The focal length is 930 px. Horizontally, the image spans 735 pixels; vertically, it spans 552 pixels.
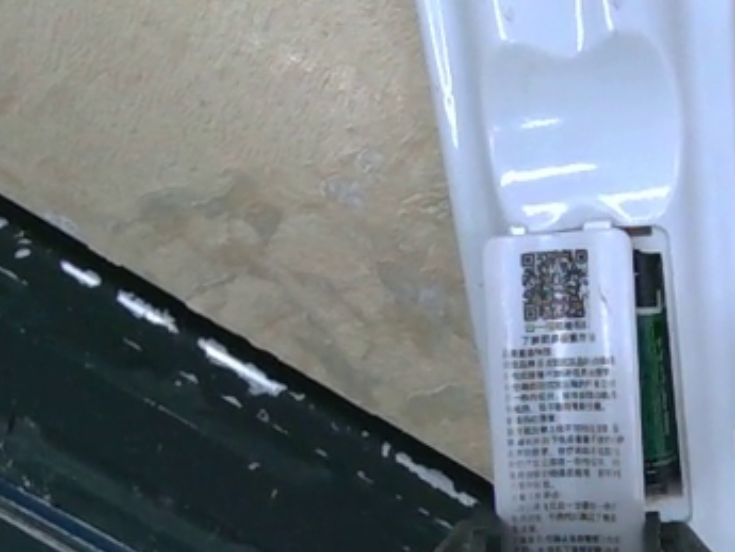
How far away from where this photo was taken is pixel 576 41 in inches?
5.35

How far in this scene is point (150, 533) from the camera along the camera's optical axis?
8.61 inches

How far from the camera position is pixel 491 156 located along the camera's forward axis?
0.483 ft

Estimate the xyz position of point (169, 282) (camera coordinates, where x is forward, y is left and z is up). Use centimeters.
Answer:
(20.0, 3.8, -0.2)

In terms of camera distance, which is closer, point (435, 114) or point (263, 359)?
point (435, 114)

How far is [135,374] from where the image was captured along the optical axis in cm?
20.7

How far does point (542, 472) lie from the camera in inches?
5.35

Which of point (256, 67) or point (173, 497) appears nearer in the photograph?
point (256, 67)

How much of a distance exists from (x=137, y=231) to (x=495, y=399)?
9.1 centimetres

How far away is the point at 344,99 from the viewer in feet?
0.57

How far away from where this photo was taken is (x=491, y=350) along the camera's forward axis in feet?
0.44

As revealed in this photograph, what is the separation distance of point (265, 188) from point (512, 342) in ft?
0.23

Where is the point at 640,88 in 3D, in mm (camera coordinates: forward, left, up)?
(135, -40, 28)

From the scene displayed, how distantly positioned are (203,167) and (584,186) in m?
0.08

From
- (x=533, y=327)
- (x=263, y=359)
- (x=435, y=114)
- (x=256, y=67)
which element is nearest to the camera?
(x=533, y=327)

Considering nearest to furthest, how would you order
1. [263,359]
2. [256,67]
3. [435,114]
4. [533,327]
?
[533,327]
[435,114]
[256,67]
[263,359]

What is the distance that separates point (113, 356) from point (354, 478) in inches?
2.18

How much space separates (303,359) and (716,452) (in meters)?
0.09

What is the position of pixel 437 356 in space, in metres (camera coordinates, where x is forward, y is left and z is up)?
(0.184, -0.014, -0.016)

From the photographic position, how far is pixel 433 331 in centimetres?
18.3

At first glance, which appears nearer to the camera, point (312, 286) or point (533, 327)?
point (533, 327)

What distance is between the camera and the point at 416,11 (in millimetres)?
163
